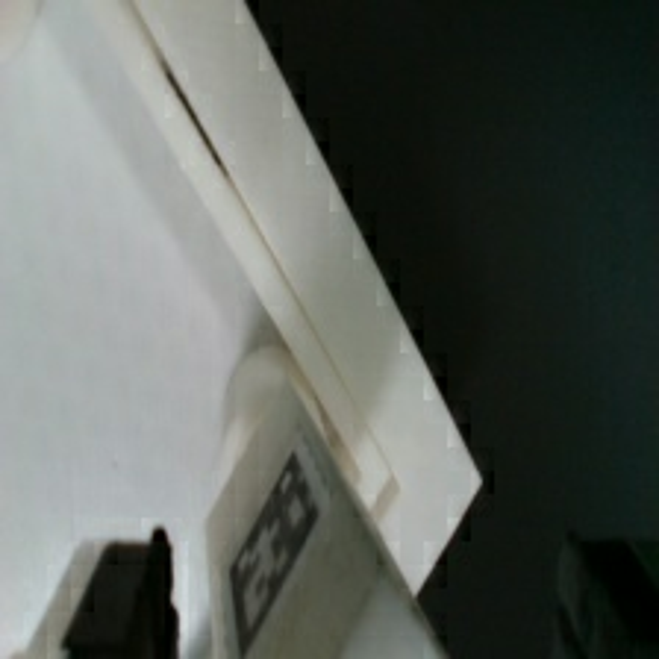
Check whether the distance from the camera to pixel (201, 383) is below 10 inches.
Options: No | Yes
Yes
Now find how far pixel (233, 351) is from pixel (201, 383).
0.5 inches.
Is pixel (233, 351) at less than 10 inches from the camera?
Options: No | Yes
Yes
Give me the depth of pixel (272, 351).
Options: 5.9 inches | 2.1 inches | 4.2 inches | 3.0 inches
5.9 inches
